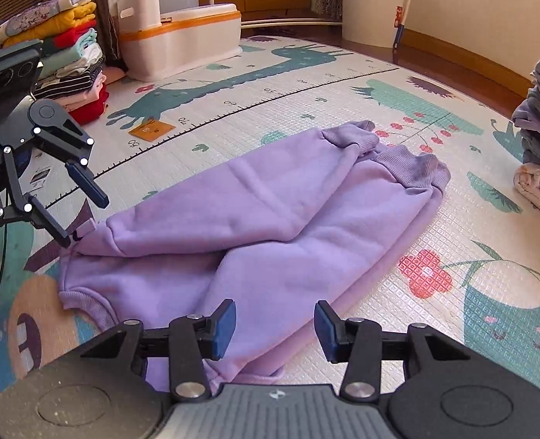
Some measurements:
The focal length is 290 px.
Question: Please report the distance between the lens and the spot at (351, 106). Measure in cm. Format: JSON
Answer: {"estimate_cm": 52.7}

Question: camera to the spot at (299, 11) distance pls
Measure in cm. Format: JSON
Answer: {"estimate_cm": 153.2}

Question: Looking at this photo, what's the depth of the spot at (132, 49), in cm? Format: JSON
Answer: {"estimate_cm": 67.6}

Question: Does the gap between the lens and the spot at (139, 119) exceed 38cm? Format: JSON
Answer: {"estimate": true}

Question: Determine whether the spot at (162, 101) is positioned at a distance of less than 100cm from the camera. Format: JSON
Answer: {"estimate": true}

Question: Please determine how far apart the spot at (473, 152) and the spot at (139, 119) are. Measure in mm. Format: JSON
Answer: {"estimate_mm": 646}

